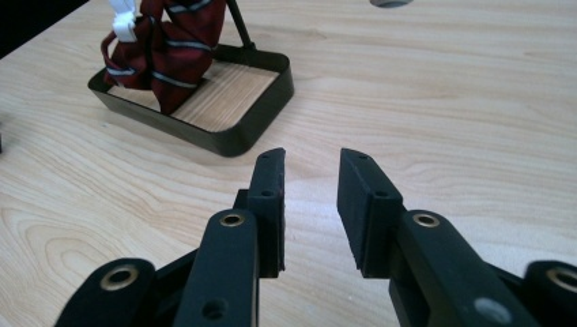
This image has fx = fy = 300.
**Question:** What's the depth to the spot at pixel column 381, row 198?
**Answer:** 7.5 cm, roughly.

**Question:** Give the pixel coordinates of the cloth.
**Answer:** column 166, row 51

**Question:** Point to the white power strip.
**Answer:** There isn't a white power strip in this view.

